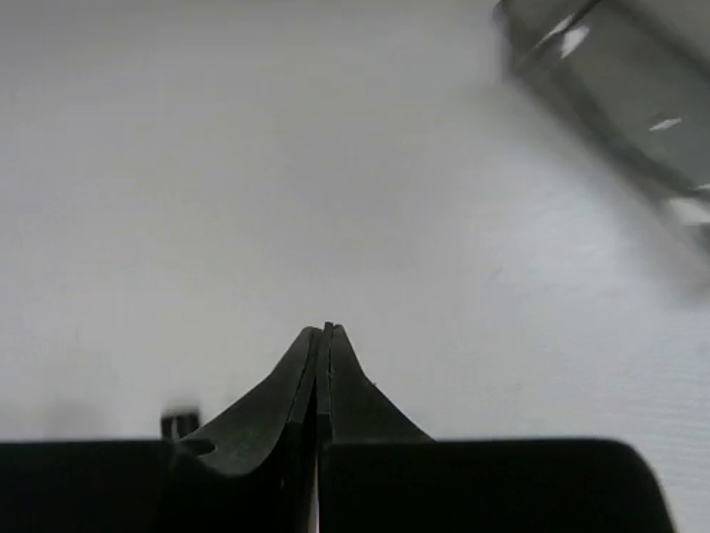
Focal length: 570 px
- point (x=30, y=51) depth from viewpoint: 15 inches
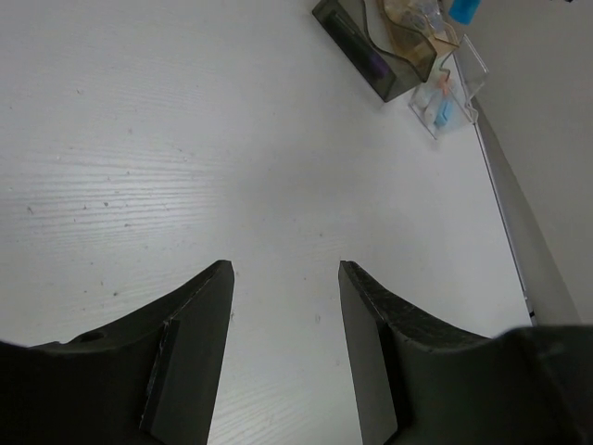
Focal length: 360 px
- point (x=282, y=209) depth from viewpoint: 14 inches
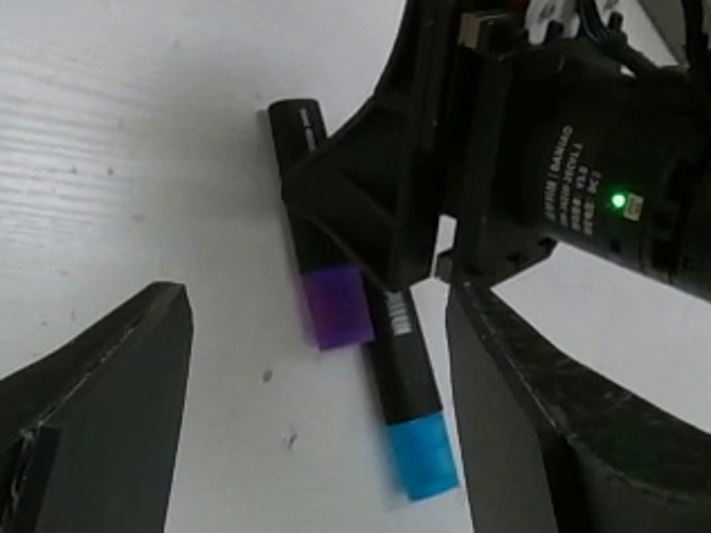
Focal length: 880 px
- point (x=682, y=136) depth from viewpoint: 9 inches
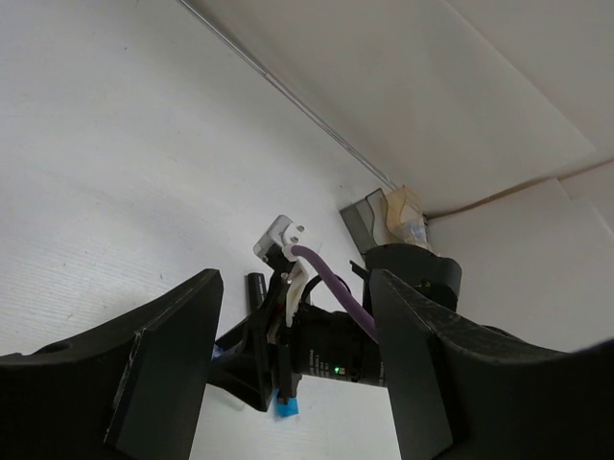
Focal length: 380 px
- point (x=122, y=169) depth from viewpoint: 15 inches
